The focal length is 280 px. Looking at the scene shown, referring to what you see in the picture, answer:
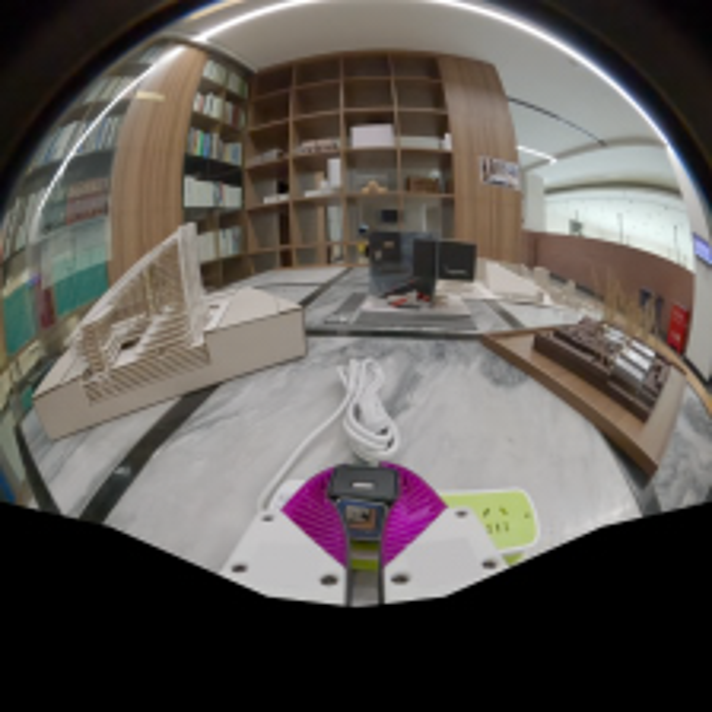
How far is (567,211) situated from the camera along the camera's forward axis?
4.559 m

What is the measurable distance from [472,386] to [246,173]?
10.620ft

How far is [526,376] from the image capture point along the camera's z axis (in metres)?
0.394

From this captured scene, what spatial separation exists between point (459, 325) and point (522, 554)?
52.5 centimetres

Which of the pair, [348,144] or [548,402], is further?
[348,144]

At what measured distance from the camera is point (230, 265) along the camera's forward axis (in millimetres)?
2721

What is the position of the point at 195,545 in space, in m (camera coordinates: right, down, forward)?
(-0.133, 0.156, 0.156)

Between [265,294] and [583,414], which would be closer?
[583,414]

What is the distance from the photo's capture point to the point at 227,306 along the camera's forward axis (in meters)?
0.501

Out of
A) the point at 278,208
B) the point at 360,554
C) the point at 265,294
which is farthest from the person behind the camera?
the point at 278,208

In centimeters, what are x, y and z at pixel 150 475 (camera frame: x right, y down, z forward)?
(-22.5, 13.1, 21.7)

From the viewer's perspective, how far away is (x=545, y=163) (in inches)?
161.96

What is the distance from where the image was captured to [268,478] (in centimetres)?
23.8

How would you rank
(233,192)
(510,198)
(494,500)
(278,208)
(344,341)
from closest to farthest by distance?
(494,500) → (344,341) → (510,198) → (233,192) → (278,208)

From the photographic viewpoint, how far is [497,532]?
0.470 feet

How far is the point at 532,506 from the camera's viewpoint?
155mm

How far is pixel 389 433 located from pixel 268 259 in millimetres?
3554

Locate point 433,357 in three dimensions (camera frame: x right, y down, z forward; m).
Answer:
(0.134, 0.004, 0.472)

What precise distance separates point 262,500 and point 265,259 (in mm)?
3525

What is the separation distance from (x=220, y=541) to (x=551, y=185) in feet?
26.132

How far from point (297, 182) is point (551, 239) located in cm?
581.9

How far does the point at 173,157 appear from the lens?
127.1 centimetres

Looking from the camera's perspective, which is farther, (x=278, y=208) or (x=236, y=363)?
(x=278, y=208)
